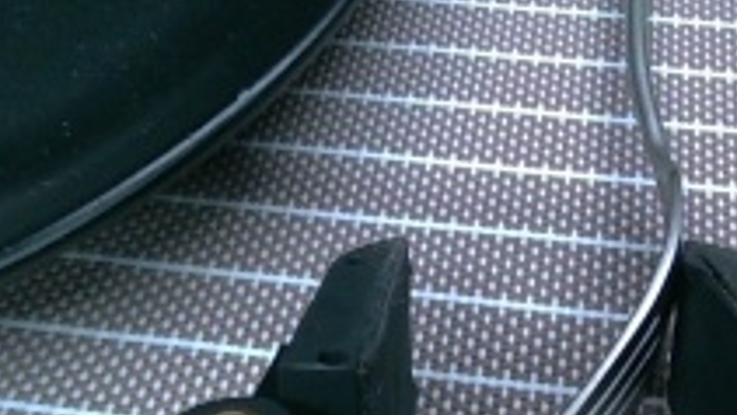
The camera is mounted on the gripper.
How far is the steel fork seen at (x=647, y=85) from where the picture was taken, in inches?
Roughly 5.2in

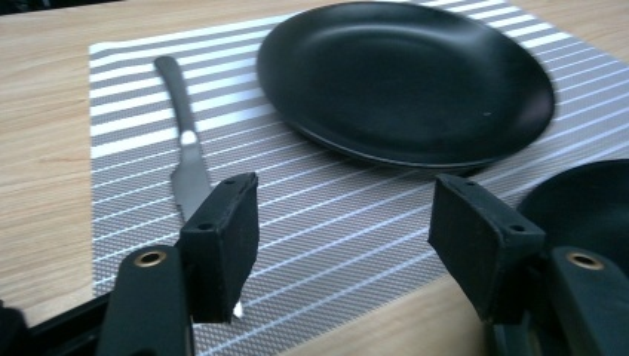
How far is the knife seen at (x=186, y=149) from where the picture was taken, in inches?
Roughly 8.0in

